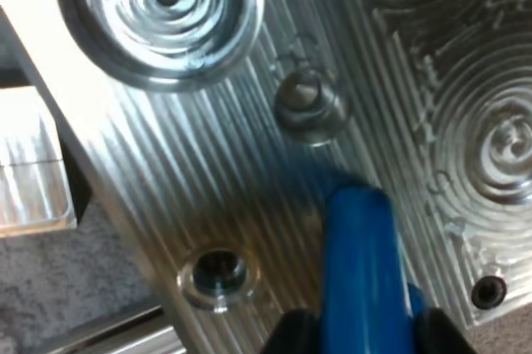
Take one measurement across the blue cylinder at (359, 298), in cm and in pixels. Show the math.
Actual size: about 1.5 cm
Edges: (323, 298), (408, 298)
Size in pixels = 408 - 323 = 85 px
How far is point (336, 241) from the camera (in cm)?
12.2
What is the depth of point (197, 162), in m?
0.141
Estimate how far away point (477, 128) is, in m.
0.154
